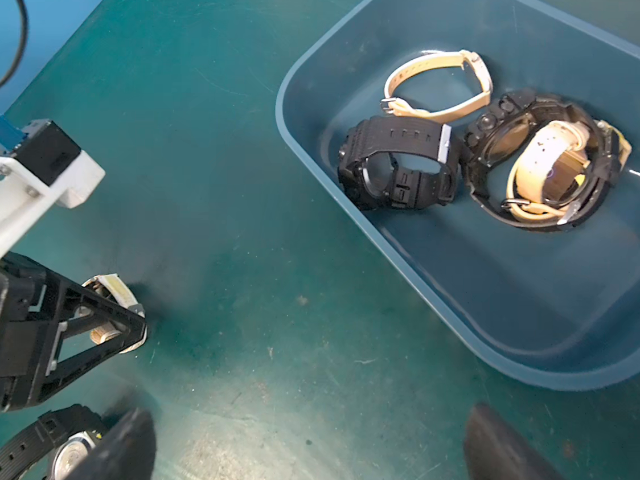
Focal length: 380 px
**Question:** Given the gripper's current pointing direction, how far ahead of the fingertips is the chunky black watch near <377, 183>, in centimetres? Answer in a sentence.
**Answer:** The forward distance from the fingertips along the approach axis to the chunky black watch near <377, 183> is 18.8 cm.

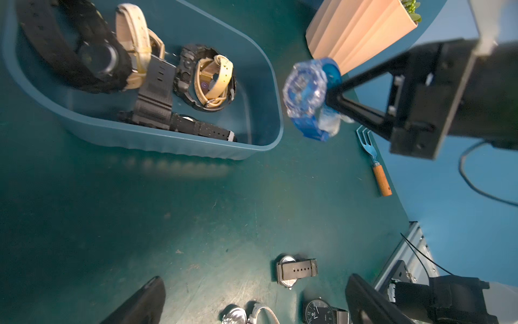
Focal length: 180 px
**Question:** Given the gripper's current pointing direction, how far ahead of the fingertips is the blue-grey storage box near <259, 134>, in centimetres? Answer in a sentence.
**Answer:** The forward distance from the fingertips along the approach axis to the blue-grey storage box near <259, 134> is 21.2 cm.

